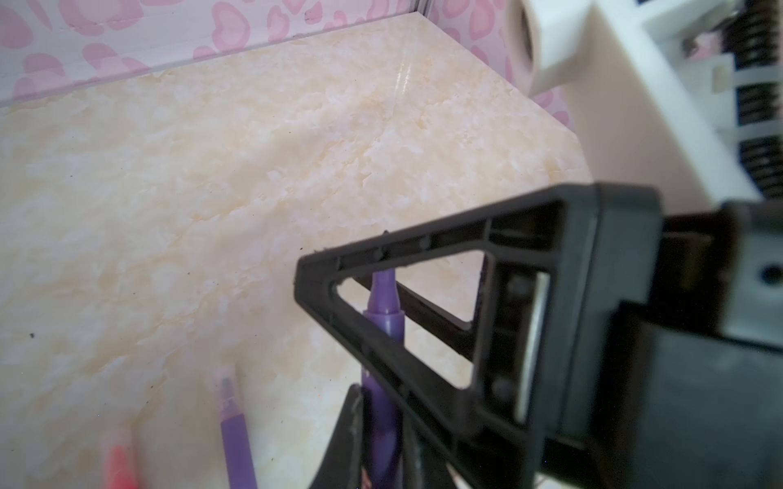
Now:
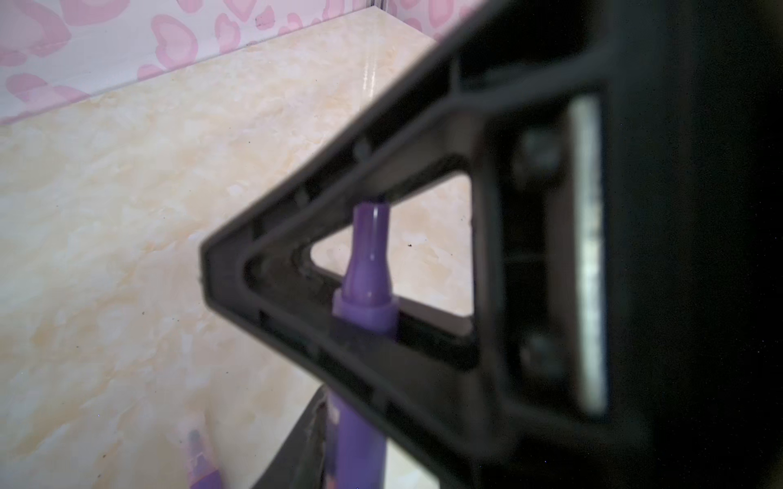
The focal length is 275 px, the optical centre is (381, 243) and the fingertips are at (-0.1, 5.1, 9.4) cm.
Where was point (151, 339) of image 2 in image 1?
[194, 297]
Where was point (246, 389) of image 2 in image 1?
[271, 352]
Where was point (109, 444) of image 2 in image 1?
[156, 378]
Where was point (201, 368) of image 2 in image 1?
[234, 328]
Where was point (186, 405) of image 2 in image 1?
[220, 357]
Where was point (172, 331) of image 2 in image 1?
[212, 292]
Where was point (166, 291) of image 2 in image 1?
[208, 257]
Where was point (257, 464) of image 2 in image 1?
[275, 415]
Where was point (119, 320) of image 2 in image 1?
[169, 277]
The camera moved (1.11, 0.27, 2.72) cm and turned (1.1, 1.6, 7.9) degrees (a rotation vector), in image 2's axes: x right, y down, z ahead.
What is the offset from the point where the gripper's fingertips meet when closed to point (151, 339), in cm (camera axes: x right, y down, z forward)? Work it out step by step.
Match in image 1: (194, 297)
Lens distortion: small
With the camera's turn undone = (194, 297) rotated by (-1.1, -1.6, -7.9) degrees = (191, 330)
Shift in x = 191 - 151 = 40 px
Pixels from centre = 191 - 381 = -190 px
Depth = (focal length * move right - pixels from centre * move ahead) / shift = (275 * 1.11 - (-190) * 2.72) / 40 = (305.25 - (-516.8)) / 40 = 822.05 / 40 = 20.6 cm
Right of the camera ≈ -17.3 cm
Down from the camera ≈ 6.7 cm
Offset = (right, down, depth) - fingertips = (-17.3, 6.7, 20.6) - (-0.1, 5.1, 9.4) = (-17.2, 1.6, 11.2) cm
Between the fingers? no
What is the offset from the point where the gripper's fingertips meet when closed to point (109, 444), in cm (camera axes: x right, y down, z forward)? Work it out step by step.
Match in image 1: (156, 378)
Lens distortion: small
With the camera's turn undone = (156, 378) rotated by (-1.1, -1.6, -7.9) degrees = (162, 419)
Shift in x = 162 - 109 = 53 px
Pixels from centre = 162 - 381 = -219 px
Depth = (focal length * move right - pixels from centre * move ahead) / shift = (275 * 1.11 - (-219) * 2.72) / 53 = (305.25 - (-595.68)) / 53 = 900.93 / 53 = 17.0 cm
Right of the camera ≈ -16.9 cm
Down from the camera ≈ 11.7 cm
Offset = (right, down, depth) - fingertips = (-16.9, 11.7, 17.0) - (-0.1, 5.1, 9.4) = (-16.8, 6.6, 7.6) cm
Between the fingers? no
